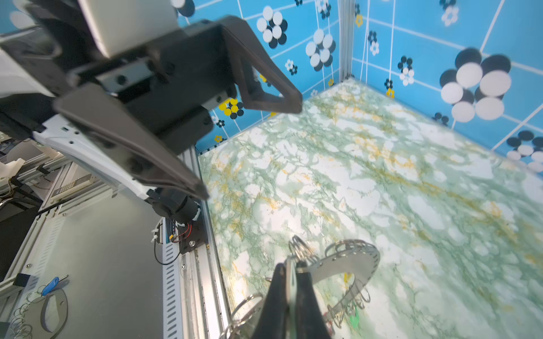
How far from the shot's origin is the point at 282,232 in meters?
0.461

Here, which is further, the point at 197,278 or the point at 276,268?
the point at 197,278

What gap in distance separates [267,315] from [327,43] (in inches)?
34.96

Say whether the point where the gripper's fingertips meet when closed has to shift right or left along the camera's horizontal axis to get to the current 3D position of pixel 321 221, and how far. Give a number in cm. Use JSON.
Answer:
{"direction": "right", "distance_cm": 8.6}

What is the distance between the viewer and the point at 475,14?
0.428m

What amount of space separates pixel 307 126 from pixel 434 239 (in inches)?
18.18

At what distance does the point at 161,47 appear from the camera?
0.123 meters

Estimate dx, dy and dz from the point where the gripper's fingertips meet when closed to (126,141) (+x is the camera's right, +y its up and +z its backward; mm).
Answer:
(-81, 61, -3)

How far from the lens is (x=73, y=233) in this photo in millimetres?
594

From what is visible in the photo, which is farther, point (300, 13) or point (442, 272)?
point (300, 13)

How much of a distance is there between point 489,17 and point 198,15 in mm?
715

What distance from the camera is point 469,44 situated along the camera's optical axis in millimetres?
460

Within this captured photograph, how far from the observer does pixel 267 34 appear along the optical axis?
0.655 metres

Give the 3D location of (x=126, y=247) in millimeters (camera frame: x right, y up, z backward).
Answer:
(-443, -214, -524)

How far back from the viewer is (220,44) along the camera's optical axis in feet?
0.498

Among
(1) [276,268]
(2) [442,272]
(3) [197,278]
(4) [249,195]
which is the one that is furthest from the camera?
(4) [249,195]

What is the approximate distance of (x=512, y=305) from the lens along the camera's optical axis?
12.02 inches

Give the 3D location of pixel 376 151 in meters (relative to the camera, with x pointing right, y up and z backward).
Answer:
(0.259, 0.035, -0.553)

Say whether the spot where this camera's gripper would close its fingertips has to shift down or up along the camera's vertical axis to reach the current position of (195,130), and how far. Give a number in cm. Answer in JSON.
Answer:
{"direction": "up", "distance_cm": 7.8}

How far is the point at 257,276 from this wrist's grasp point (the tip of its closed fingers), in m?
0.370

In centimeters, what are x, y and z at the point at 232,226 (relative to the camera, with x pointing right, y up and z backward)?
(-14.2, -15.4, -49.7)

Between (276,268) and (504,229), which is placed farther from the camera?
(504,229)

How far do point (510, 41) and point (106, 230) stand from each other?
1.118m

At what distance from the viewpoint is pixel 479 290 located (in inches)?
12.80

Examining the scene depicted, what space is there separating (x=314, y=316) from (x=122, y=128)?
0.119 m

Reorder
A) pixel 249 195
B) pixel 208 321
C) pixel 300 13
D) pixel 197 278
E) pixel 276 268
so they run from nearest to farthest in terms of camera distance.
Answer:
1. pixel 276 268
2. pixel 208 321
3. pixel 197 278
4. pixel 249 195
5. pixel 300 13

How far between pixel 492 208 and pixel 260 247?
19.91 inches
